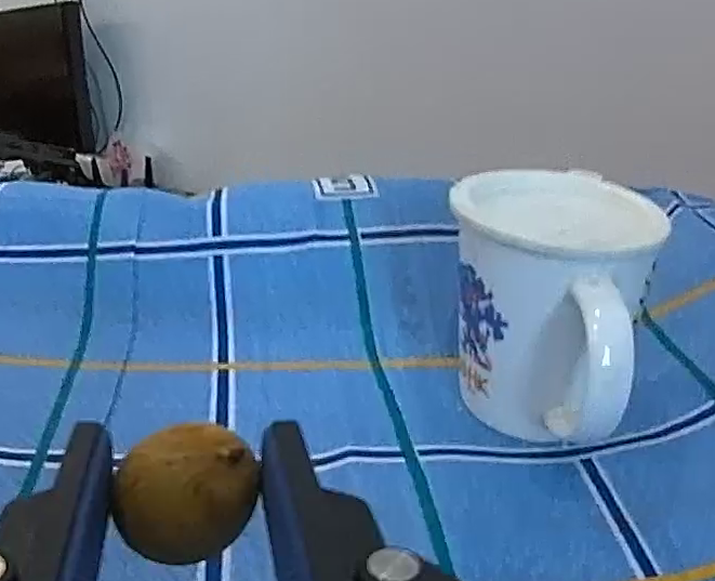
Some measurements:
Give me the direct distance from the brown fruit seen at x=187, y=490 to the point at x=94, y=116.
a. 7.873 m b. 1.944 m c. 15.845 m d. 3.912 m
b.
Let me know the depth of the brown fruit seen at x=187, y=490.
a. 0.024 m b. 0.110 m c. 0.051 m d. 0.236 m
b.
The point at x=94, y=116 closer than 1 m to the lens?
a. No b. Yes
a.
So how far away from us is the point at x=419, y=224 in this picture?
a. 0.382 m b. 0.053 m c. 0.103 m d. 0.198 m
a.
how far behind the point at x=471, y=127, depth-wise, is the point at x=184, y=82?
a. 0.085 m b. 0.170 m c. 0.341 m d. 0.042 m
c.
